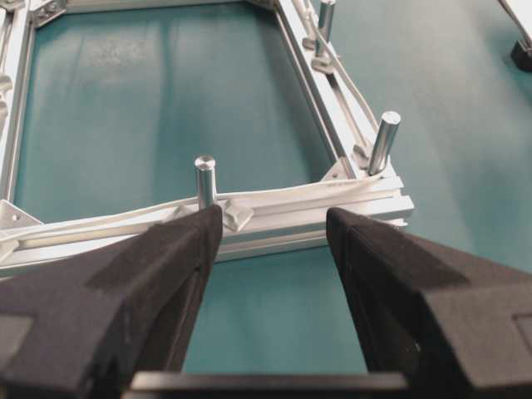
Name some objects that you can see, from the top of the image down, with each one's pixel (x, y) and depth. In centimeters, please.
white cable: [307, 13], 52.7 cm
silver metal peg: [326, 32], 45.3 cm
silver metal peg: [390, 121], 33.7 cm
silver metal peg: [204, 165], 30.5 cm
white cable: [317, 190], 36.6 cm
aluminum frame: [294, 218], 35.3 cm

